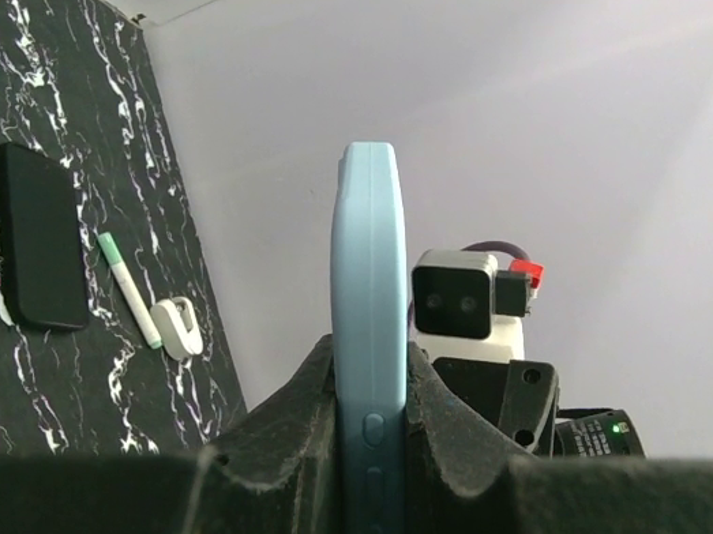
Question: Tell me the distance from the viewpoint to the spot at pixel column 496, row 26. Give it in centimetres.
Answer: I'd estimate 73.6 cm.

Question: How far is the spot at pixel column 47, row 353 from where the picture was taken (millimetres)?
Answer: Somewhere near 461 mm.

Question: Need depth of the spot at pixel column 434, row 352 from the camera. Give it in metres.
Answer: Close to 0.301 m.

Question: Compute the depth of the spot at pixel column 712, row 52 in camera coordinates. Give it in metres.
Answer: The camera is 0.676 m from the spot at pixel column 712, row 52.

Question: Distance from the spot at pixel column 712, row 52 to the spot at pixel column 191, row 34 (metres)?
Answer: Around 0.667 m.

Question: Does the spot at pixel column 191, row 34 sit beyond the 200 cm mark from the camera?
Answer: no

